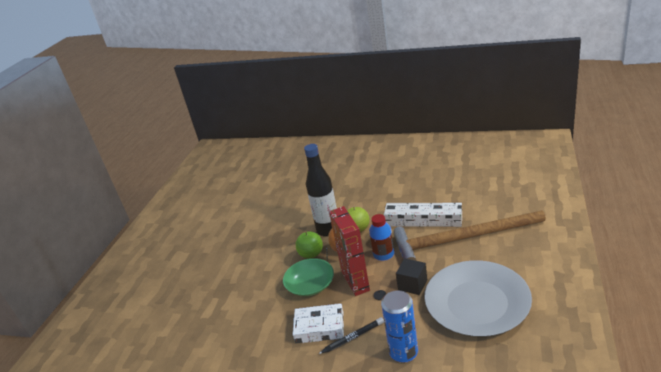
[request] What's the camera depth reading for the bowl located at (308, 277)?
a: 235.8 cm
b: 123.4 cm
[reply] b
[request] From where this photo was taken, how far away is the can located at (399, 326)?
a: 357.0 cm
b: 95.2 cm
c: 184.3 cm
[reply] b
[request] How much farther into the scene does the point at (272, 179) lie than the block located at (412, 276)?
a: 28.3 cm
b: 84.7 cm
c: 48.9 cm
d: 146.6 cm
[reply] c
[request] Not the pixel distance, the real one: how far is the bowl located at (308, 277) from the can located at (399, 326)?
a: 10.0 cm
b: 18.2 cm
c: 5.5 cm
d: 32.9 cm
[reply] d
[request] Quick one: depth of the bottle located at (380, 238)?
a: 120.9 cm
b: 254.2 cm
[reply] a
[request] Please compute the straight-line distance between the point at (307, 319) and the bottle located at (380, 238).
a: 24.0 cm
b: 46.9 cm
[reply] a
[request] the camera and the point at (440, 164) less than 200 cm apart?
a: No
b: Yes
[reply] b
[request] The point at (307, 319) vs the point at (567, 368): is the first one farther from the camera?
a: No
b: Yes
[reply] b
